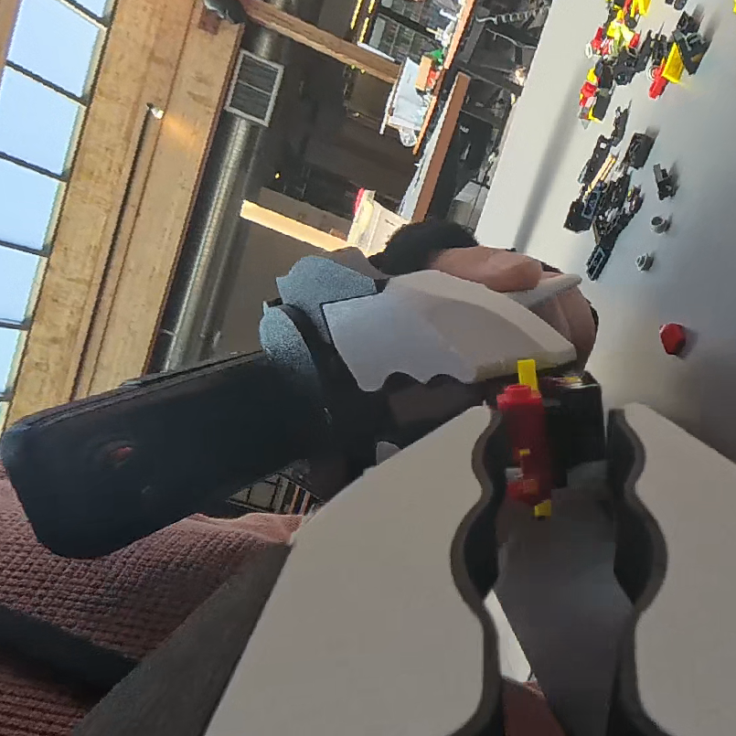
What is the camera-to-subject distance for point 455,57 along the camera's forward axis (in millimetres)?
4892

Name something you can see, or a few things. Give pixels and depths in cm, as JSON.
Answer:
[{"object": "assembly", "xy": [526, 442], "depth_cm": 13.5}]

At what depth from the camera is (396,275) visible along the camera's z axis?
0.215m

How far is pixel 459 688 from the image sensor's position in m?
0.071

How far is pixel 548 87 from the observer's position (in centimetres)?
72.6
